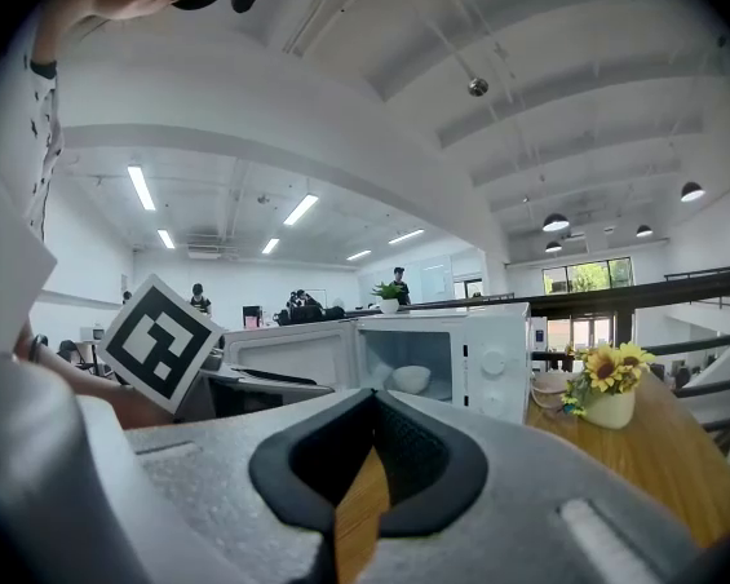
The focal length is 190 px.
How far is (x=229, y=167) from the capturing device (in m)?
2.465

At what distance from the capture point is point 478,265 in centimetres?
456.7

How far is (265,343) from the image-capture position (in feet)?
1.409

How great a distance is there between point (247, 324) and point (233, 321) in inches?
42.13

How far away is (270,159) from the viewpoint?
1243mm

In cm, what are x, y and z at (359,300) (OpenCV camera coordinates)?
(-15.2, 24.1, 561.0)

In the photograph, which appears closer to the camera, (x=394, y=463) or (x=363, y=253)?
(x=394, y=463)

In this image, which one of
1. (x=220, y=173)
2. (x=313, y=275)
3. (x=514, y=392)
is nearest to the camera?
(x=514, y=392)

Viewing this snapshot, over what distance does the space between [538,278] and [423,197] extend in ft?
14.754

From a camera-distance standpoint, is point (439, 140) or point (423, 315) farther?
point (439, 140)

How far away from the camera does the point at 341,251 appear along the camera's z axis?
5.669m

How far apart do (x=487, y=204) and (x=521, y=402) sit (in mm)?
5336

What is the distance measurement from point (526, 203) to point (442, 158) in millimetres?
2716

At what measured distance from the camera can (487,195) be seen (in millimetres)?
3807

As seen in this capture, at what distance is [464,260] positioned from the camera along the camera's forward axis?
15.593 ft

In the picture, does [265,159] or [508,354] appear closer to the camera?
[508,354]

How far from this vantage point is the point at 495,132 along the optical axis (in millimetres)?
2285

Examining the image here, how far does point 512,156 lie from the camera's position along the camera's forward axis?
8.858 ft

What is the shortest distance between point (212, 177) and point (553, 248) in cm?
770.7

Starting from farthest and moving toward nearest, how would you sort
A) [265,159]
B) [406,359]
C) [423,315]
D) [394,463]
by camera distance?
1. [265,159]
2. [406,359]
3. [423,315]
4. [394,463]

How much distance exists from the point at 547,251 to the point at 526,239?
31.02 inches

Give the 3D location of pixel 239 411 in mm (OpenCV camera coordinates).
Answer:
(-93, 86, 117)

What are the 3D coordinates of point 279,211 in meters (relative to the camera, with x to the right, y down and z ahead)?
(-1.855, -1.740, 3.916)
